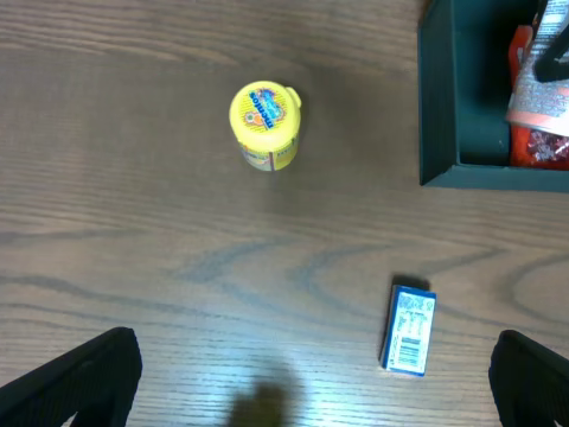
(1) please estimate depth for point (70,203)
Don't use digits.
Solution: Thirty-nine centimetres.
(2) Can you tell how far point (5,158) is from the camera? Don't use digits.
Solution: Forty centimetres.
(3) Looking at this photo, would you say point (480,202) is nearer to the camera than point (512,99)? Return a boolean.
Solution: False
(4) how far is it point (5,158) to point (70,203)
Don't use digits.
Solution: Eight centimetres.
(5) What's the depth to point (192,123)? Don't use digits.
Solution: Forty centimetres.
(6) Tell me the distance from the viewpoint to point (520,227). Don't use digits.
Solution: Thirty-eight centimetres.
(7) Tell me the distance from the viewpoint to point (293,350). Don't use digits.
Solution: Thirty-six centimetres.
